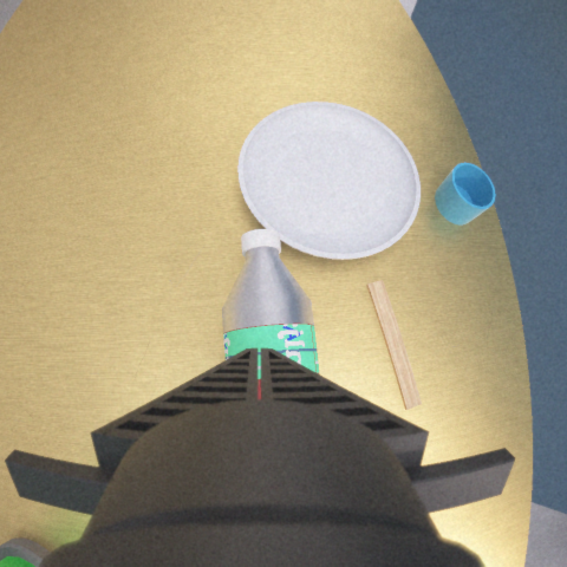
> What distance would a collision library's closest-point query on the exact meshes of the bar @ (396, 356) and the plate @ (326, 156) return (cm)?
2.4
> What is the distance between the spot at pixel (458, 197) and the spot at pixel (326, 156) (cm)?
13.4
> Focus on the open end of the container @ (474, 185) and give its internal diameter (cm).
4.6
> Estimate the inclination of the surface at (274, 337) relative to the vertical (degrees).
88
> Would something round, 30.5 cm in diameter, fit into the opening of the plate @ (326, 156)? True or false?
false
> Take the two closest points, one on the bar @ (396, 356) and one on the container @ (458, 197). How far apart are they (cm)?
10.3
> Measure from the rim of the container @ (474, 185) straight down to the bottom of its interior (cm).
3.7
